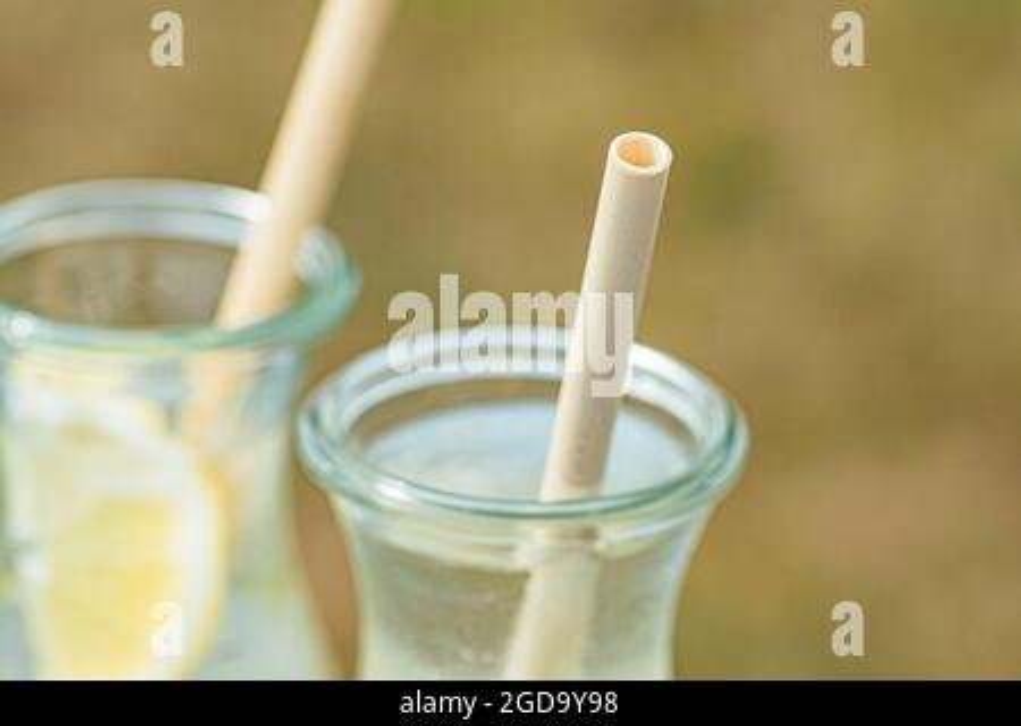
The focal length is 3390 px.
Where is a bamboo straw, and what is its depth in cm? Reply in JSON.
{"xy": [588, 411], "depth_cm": 50.4}
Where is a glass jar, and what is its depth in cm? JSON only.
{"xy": [486, 511], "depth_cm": 51.8}
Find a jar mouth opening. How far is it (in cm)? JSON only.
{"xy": [532, 341], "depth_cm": 56.5}
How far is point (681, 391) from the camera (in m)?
0.557
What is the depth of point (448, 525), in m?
0.525
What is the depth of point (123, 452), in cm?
57.8
